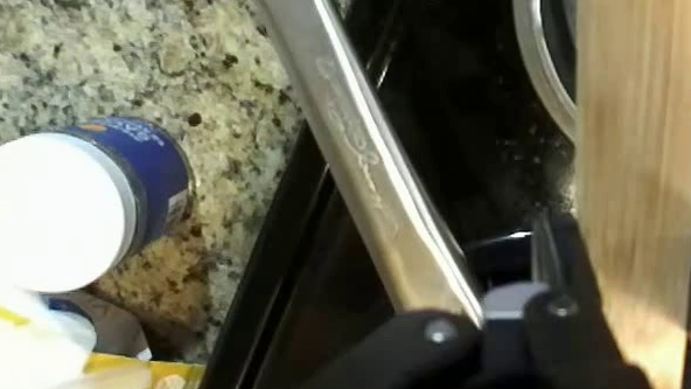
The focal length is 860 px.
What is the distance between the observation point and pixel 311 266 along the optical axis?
39.0 cm

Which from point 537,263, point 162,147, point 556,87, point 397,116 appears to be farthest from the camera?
point 162,147

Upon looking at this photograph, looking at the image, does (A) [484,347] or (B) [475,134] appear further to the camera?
(B) [475,134]

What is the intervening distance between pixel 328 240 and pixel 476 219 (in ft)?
0.218

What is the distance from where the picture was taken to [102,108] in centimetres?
45.1

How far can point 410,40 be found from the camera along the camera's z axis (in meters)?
0.361

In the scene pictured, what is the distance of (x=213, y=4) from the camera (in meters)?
0.429

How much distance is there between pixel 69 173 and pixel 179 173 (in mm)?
69

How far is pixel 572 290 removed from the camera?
126mm

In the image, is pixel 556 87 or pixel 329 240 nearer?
pixel 556 87

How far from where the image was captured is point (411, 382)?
11.5 centimetres

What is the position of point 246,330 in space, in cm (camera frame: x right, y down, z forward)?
(-4.2, 6.0, 39.5)

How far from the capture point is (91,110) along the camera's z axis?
45.2 centimetres

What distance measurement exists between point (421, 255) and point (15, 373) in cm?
23.6

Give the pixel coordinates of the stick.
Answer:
(653, 28)

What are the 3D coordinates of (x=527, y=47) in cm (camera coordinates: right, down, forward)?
(7.4, -6.0, 34.3)

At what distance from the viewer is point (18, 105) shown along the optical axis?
45.8 centimetres

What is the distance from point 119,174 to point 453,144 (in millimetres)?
141
